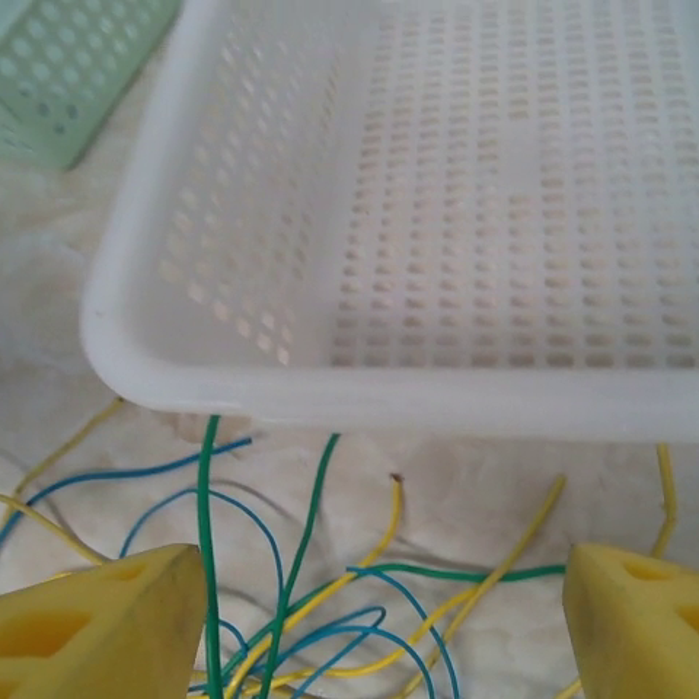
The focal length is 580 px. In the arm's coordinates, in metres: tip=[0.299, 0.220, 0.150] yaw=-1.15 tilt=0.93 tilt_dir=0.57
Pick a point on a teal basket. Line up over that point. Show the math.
Teal basket: pixel (21, 79)
Where the gripper would land: (456, 609)
Offset right in the picture ≈ -0.215 m
Offset up in the picture ≈ 0.264 m
Picture right, in the arm's axes = (cos(yaw), sin(yaw)) = (cos(-1.15), sin(-1.15)) = (0.408, -0.913)
Picture up, in the arm's axes = (-sin(yaw), cos(yaw)) = (0.913, 0.408)
Move = offset right × picture right + offset up × picture up = -0.215 × (0.408, -0.913) + 0.264 × (0.913, 0.408) = (0.153, 0.304) m
Target = tip + move = (0.299, 0.220) + (0.153, 0.304) = (0.452, 0.524) m
Length of the move = √(0.153² + 0.304²) = 0.340 m
Lined up before moving (within 0.02 m)? 0.340 ≥ 0.02, so no
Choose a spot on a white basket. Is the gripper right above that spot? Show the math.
White basket: pixel (503, 217)
Where the gripper would land: (456, 609)
Offset right in the picture ≈ 0.034 m
Offset up in the picture ≈ 0.174 m
Picture right, in the arm's axes = (cos(yaw), sin(yaw)) = (cos(-1.15), sin(-1.15)) = (0.408, -0.913)
Picture up, in the arm's axes = (-sin(yaw), cos(yaw)) = (0.913, 0.408)
Move = offset right × picture right + offset up × picture up = 0.034 × (0.408, -0.913) + 0.174 × (0.913, 0.408) = (0.173, 0.040) m
Target = tip + move = (0.299, 0.220) + (0.173, 0.040) = (0.472, 0.260) m
Length of the move = √(0.173² + 0.040²) = 0.178 m
Lined up (within 0.02 m)? 0.178 ≥ 0.02, so no
